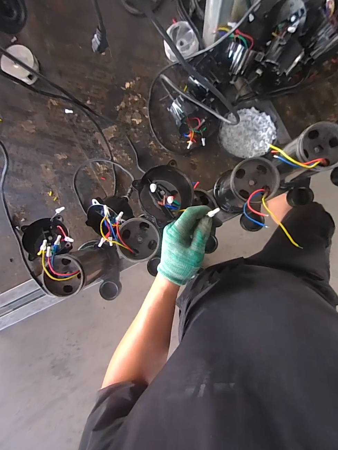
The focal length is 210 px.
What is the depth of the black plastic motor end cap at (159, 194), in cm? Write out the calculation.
Endpoints: (141, 210), (186, 175)
True span ≈ 10.4 cm
Span in the image = sqrt((186 - 141)^2 + (210 - 175)^2) = 57 px
Distance from the camera = focal length * true span / span in the image = 210 * 10.4 / 57 = 38.3 cm
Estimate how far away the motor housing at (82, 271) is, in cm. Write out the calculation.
Endpoints: (43, 273), (119, 273)
True span ≈ 19.2 cm
Span in the image = 119 - 43 = 76 px
Distance from the camera = focal length * true span / span in the image = 210 * 19.2 / 76 = 53.1 cm
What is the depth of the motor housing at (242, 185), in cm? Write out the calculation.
Endpoints: (215, 199), (277, 169)
True span ≈ 16.2 cm
Span in the image = sqrt((277 - 215)^2 + (199 - 169)^2) = 69 px
Distance from the camera = focal length * true span / span in the image = 210 * 16.2 / 69 = 49.3 cm
